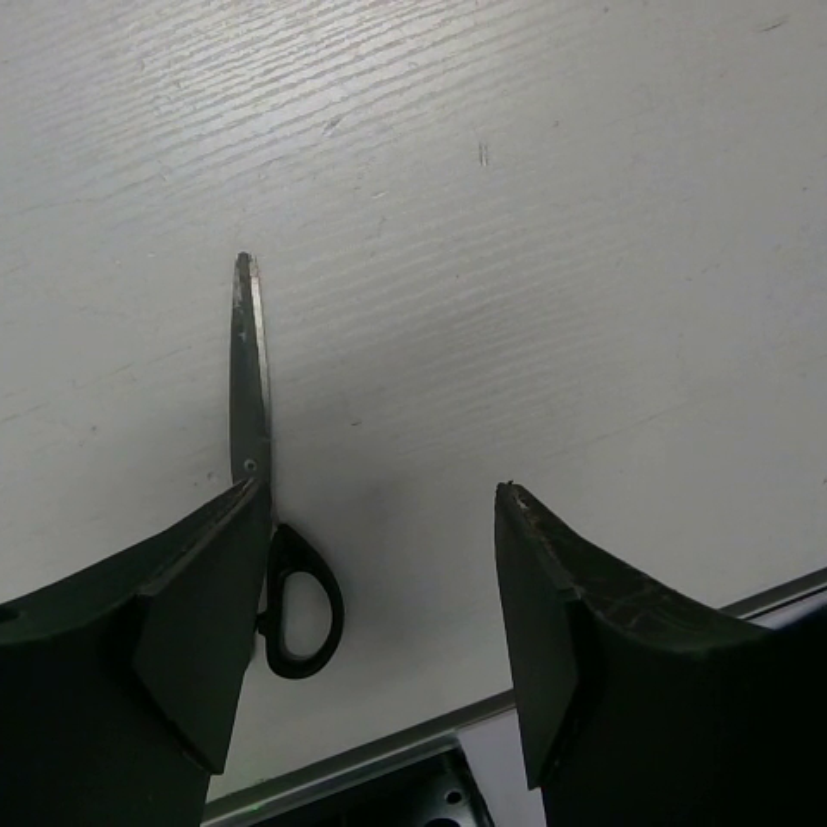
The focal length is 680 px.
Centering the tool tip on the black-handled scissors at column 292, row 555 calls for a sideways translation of 0.036 meters left.
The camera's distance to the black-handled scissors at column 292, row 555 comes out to 0.248 meters.
